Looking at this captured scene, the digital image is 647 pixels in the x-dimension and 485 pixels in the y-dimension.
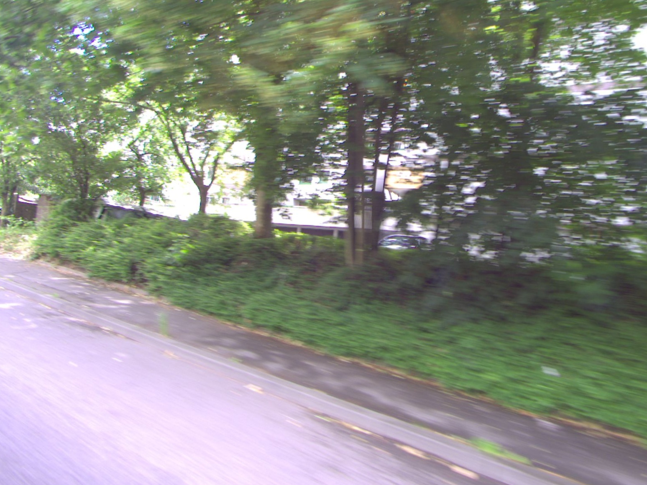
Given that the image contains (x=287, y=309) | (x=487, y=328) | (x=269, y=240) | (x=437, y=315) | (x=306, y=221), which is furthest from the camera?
(x=306, y=221)

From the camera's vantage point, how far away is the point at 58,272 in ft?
36.7

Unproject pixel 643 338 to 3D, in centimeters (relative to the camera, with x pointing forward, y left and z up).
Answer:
(489, -404, -117)

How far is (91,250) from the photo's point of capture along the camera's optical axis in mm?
10759

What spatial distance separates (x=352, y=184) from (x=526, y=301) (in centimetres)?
386

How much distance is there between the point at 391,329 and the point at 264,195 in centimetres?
618

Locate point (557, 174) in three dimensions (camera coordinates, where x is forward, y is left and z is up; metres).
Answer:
(6.72, -3.95, 1.10)

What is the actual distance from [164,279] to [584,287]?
302 inches

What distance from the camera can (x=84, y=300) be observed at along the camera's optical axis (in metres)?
7.75

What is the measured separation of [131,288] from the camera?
965cm

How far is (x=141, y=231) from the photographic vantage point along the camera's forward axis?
35.1ft

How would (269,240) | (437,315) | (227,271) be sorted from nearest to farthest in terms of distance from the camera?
(437,315) → (227,271) → (269,240)

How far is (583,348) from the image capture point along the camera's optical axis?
5274 mm

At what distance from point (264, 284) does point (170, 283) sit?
1.99 metres

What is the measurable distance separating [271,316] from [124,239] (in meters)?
5.62

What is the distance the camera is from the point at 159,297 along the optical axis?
8923 mm

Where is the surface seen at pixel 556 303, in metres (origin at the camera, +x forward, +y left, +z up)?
(5.93, -3.51, -0.89)

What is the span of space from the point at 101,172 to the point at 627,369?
1299cm

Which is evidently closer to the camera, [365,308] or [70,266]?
[365,308]

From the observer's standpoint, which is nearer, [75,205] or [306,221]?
[75,205]

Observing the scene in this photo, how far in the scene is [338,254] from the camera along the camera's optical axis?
9.52m

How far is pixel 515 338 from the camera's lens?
5.63 m

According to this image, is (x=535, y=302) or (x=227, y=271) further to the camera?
(x=227, y=271)
